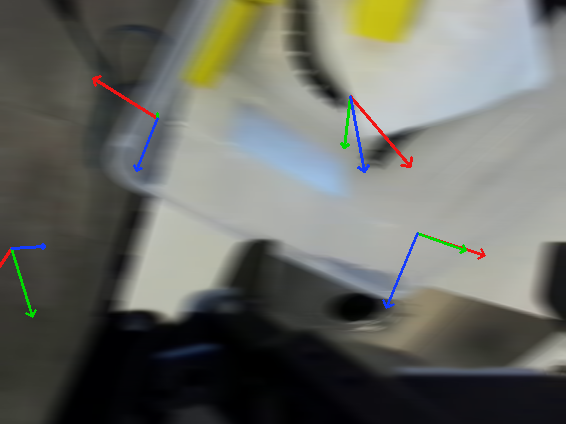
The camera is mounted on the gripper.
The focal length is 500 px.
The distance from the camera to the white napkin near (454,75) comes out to 319 millimeters.
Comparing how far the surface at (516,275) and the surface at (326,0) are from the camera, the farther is the surface at (516,275).
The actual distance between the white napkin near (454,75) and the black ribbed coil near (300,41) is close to 102 millimeters.
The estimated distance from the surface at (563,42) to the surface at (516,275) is 255 millimeters.
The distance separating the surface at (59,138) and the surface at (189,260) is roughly 1145 millimeters.
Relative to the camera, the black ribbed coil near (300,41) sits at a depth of 312 millimeters.
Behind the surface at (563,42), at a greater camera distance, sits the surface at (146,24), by 915 millimeters.
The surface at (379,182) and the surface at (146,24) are 1019 millimeters apart.
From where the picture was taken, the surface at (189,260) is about 484 millimeters away.
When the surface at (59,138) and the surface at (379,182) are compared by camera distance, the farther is the surface at (59,138).
